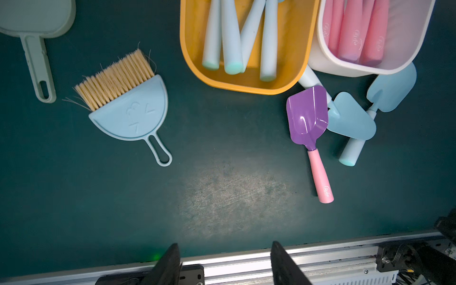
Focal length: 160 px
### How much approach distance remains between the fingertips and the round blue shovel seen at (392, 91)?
Around 9.7 in to go.

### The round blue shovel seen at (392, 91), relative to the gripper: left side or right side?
I'd say right.

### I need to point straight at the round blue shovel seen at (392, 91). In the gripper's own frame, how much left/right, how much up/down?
It's 12.1 in to the right and 1.9 in up in the gripper's frame.

